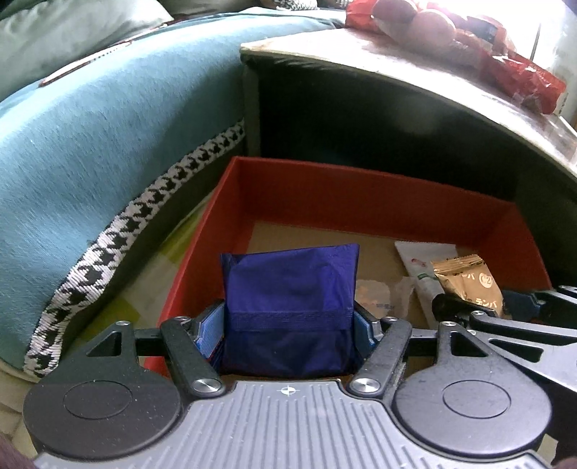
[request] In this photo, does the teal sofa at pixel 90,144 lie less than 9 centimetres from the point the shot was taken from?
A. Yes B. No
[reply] B.
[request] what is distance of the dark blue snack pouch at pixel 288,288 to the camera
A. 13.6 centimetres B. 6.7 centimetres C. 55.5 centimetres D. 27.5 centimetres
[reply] A.
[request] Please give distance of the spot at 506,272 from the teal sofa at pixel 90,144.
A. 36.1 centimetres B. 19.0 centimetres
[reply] A.
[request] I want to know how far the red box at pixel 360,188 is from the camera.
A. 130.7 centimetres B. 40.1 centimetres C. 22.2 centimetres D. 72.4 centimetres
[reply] C.
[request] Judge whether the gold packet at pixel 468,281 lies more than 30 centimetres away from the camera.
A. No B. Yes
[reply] A.
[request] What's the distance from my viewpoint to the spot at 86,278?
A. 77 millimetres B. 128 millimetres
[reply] B.
